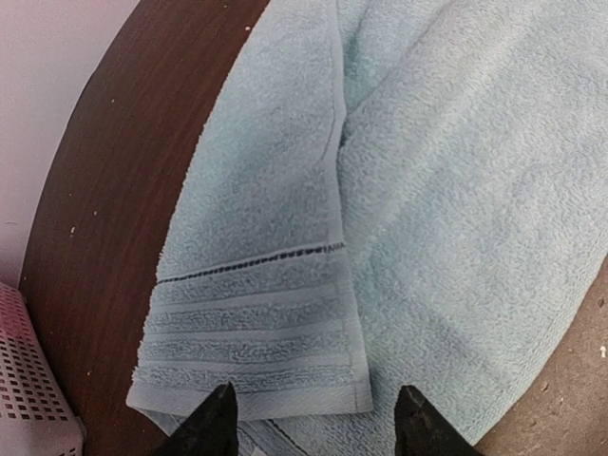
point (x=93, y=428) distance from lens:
210 mm
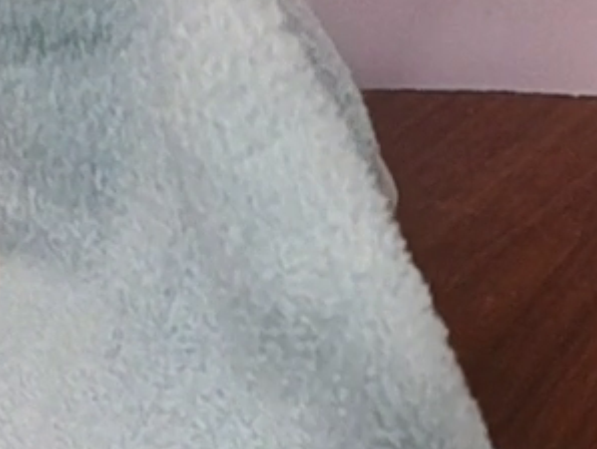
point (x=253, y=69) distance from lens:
114 mm
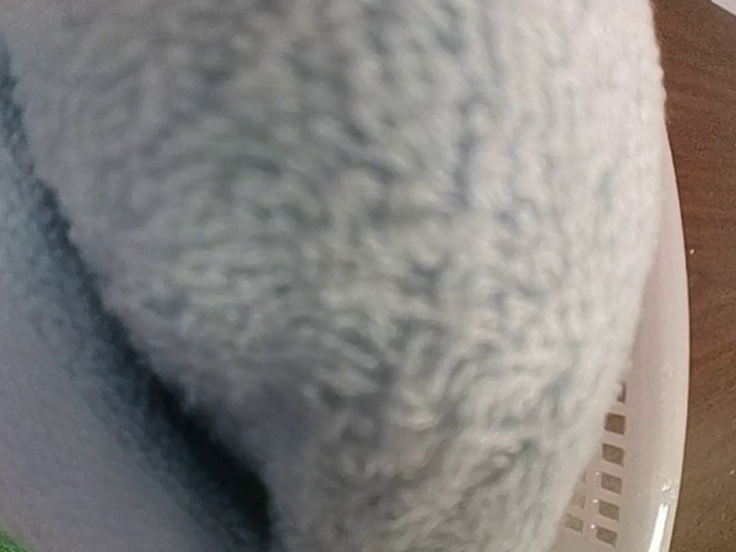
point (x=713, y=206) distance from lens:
261 mm
